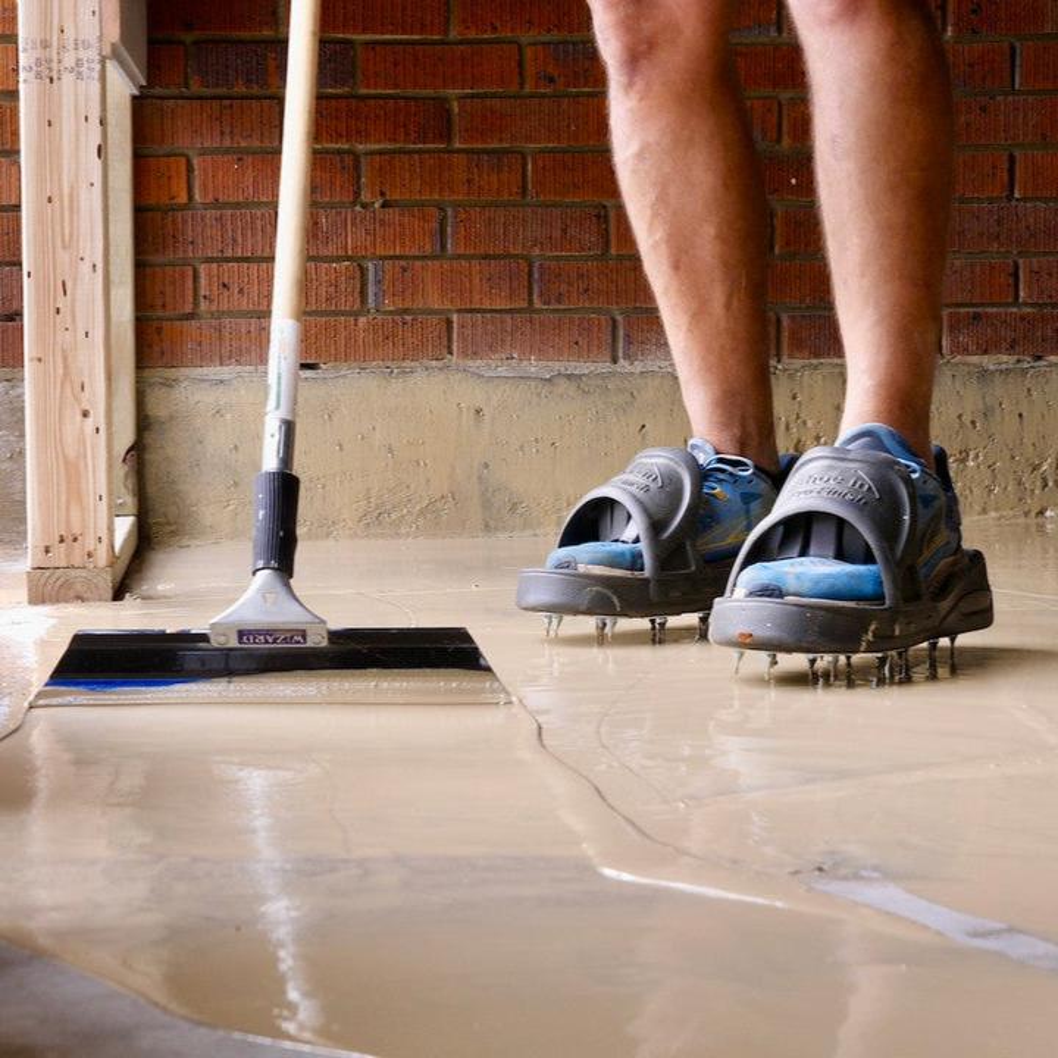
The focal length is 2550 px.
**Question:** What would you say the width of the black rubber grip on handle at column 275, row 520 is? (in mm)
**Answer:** 41 millimetres.

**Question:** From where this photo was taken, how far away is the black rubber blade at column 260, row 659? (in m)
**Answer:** 2.394 metres.

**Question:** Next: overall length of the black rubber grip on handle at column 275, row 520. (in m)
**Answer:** 0.098 metres.

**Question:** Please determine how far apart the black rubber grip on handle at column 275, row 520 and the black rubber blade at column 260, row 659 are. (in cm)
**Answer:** 21.3 centimetres.

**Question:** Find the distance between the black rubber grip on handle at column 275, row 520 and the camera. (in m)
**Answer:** 2.562 metres.

